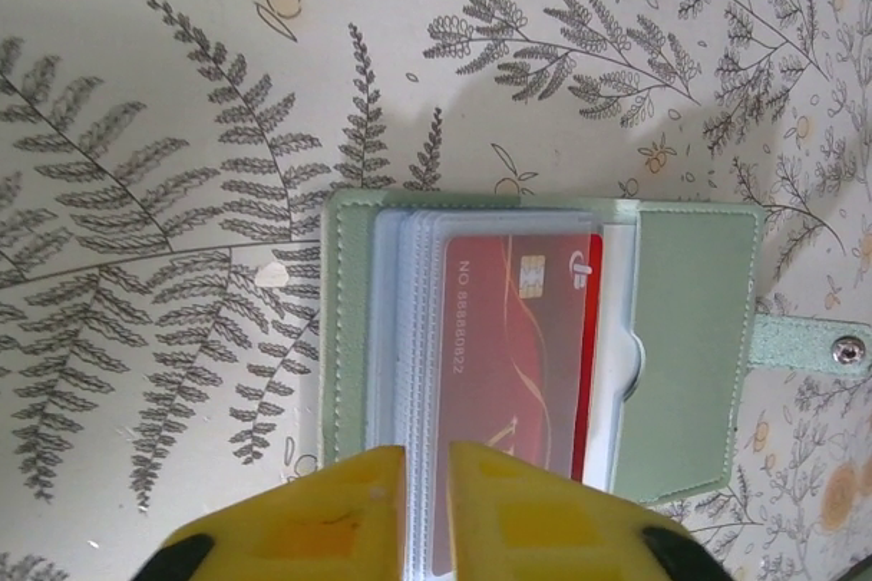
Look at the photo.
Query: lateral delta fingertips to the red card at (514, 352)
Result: right 23 mm
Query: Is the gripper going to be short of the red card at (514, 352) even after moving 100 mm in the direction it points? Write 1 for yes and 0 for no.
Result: 0
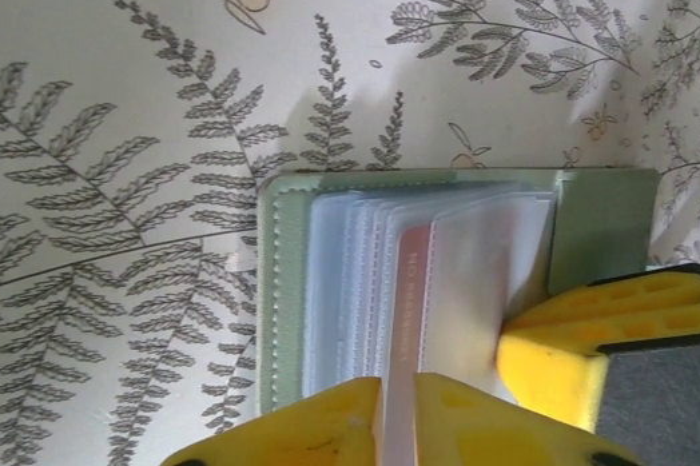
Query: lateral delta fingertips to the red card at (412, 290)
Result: right 4 mm
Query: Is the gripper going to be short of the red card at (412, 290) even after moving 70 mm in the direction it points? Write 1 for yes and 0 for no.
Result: 0
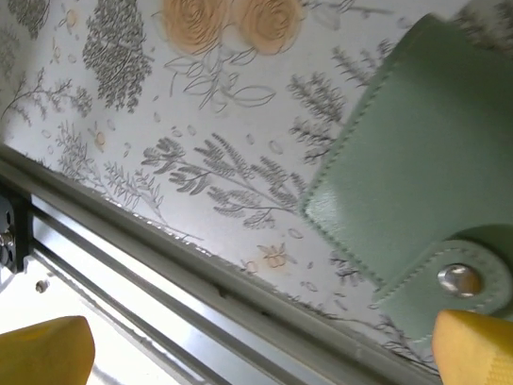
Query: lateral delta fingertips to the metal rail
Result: left 38 mm
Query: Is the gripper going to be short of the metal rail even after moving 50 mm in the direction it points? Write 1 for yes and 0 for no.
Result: 1
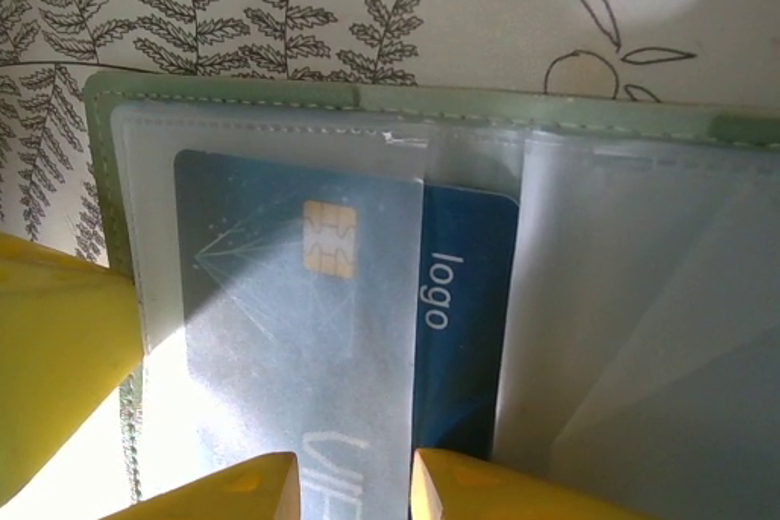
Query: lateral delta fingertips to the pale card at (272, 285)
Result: left 14 mm
